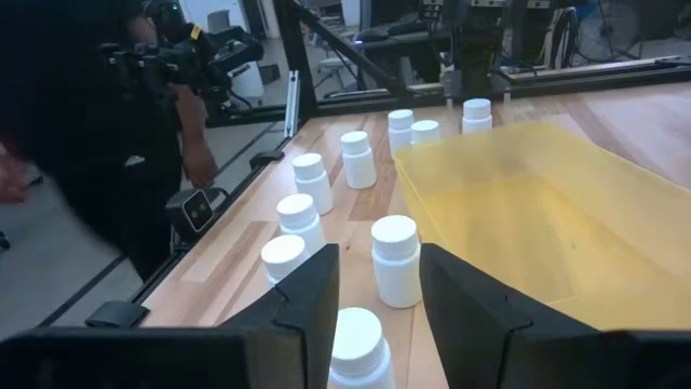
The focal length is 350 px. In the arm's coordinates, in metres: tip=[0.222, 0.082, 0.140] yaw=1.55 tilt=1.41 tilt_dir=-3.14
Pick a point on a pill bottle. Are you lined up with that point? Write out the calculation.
Pill bottle: pixel (358, 345)
Going straight down, the gripper lands: below the picture
Error right in the picture ≈ -0.018 m
Error up in the picture ≈ 0.038 m
Picture right, in the arm's axes = (cos(yaw), sin(yaw)) = (cos(1.55), sin(1.55)) = (0.021, 1.000)
Picture up, in the arm's axes = (-sin(yaw), cos(yaw)) = (-1.000, 0.021)
Move = error right * picture right + error up * picture up = -0.018 * (0.021, 1.000) + 0.038 * (-1.000, 0.021) = (-0.038, -0.017) m
Target = tip + move = (0.222, 0.082) + (-0.038, -0.017) = (0.184, 0.065) m
Distance to move = sqrt((-0.038)^2 + (-0.017)^2) = 0.042 m
Lined up (within 0.02 m)? 0.042 >= 0.02, so no
